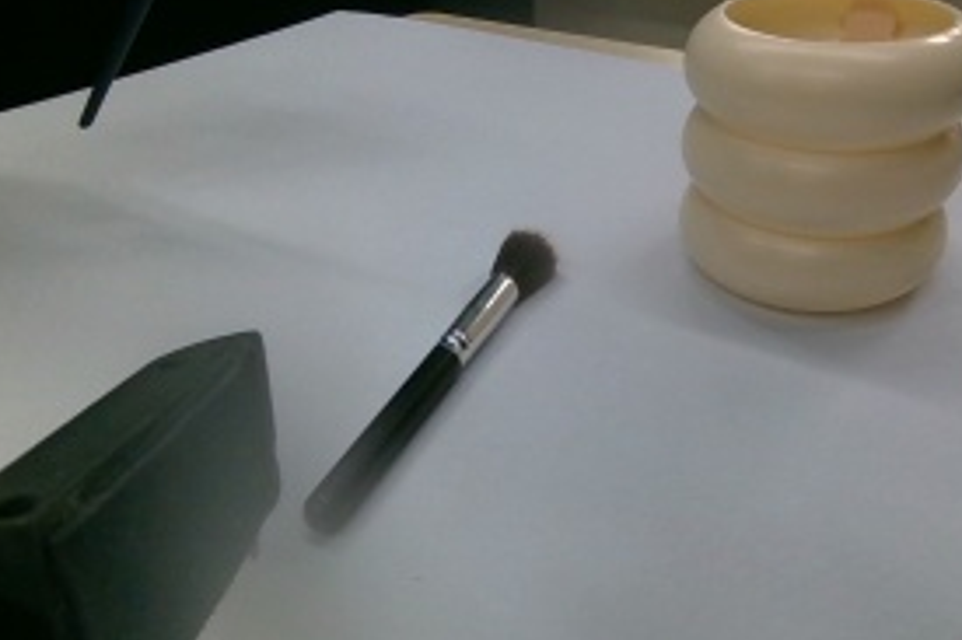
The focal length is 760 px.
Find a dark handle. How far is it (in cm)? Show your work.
Location: (365, 463)
Edge pixels: (312, 526), (454, 357)
Span in the image = sqrt((454 - 312)**2 + (526 - 357)**2) = 221 px
Real span ~ 7.1 cm
Depth = focal length * real span / span in the image = 760 * 7.1 / 221 = 24.4 cm
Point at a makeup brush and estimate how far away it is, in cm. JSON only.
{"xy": [526, 264], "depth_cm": 29.9}
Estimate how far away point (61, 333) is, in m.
0.294
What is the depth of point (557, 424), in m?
0.242
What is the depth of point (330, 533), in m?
0.211
